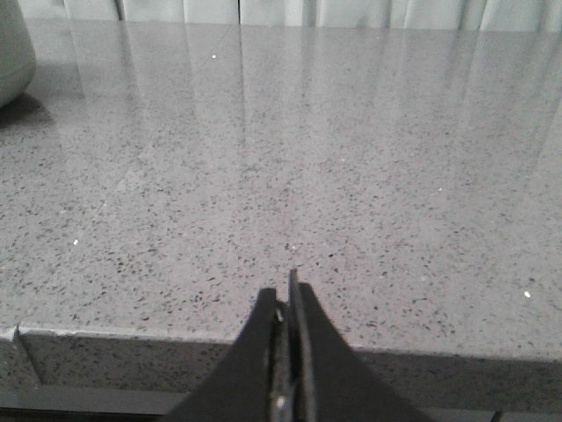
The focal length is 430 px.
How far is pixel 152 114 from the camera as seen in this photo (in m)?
0.380

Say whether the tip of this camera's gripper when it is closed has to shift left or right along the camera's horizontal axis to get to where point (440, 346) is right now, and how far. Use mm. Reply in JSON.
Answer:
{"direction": "right", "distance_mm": 63}

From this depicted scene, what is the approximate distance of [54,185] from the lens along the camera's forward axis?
0.277 metres

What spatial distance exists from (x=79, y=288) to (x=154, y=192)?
0.085m

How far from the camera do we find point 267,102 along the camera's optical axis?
0.411 metres

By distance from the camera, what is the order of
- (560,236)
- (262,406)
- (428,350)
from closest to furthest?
(262,406)
(428,350)
(560,236)

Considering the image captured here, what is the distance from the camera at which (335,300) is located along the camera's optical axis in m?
0.198

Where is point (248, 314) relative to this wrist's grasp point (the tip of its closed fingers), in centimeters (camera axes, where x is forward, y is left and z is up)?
(7.3, 1.6, -1.8)

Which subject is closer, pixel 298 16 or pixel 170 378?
pixel 170 378

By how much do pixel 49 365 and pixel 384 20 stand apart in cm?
68.6

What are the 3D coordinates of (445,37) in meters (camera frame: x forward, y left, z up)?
(0.659, -0.253, 0.247)

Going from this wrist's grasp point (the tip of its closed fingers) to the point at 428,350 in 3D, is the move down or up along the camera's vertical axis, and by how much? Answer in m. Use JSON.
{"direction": "down", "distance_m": 0.028}

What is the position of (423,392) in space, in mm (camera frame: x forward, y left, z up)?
(185, -62, -81)

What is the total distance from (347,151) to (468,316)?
164 millimetres

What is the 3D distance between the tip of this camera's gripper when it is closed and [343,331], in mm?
74

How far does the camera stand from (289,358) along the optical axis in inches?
3.96

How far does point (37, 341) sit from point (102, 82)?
1.105 feet

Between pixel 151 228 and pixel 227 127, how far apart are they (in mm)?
144

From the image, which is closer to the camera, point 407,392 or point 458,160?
point 407,392

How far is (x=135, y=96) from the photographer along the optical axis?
16.47 inches

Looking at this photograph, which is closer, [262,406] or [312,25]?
[262,406]

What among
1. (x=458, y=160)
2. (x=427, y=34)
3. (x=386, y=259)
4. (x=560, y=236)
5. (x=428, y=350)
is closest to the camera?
(x=428, y=350)

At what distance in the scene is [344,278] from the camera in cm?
20.9

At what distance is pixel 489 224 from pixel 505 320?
0.075 m

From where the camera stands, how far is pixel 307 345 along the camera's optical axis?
8.3cm

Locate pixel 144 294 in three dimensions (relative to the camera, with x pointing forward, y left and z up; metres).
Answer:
(0.198, 0.061, -0.043)

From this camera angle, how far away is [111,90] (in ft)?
1.417
